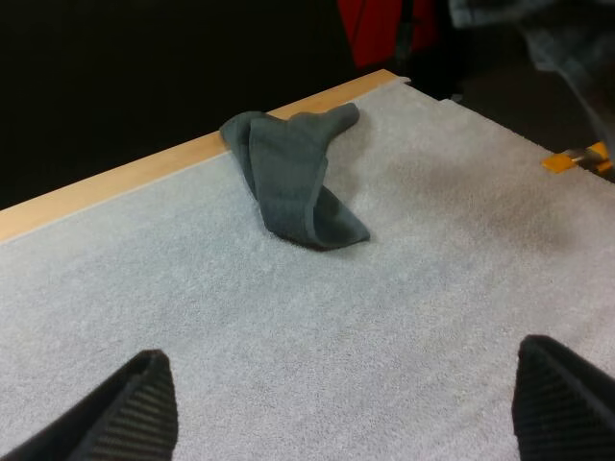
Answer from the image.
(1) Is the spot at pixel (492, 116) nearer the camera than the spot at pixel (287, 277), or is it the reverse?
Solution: the spot at pixel (287, 277)
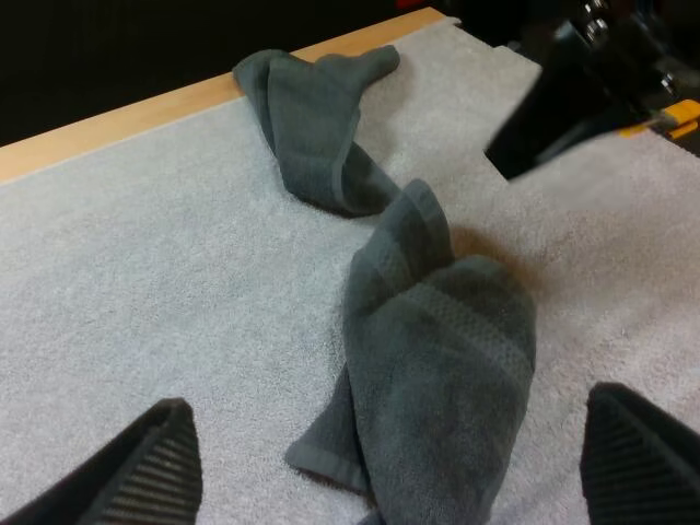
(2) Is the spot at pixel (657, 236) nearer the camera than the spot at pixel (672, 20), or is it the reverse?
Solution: the spot at pixel (672, 20)
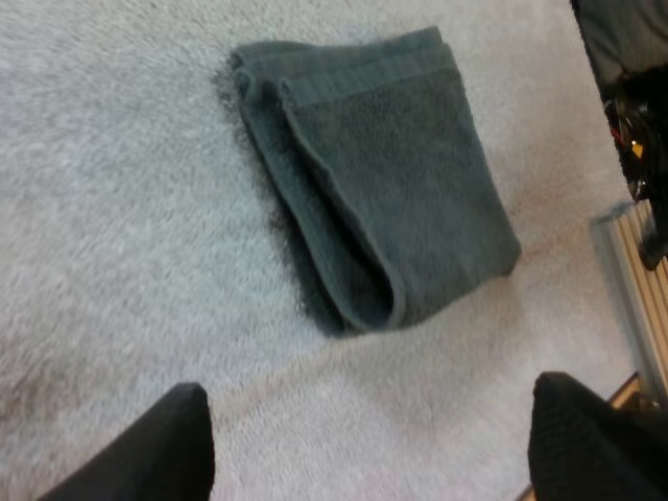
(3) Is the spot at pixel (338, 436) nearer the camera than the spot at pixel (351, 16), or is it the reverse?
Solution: the spot at pixel (338, 436)
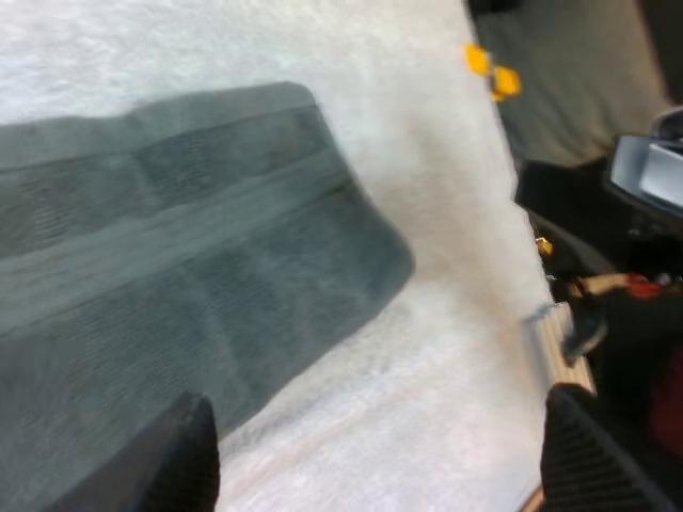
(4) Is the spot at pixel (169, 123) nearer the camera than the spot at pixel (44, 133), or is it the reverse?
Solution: the spot at pixel (44, 133)
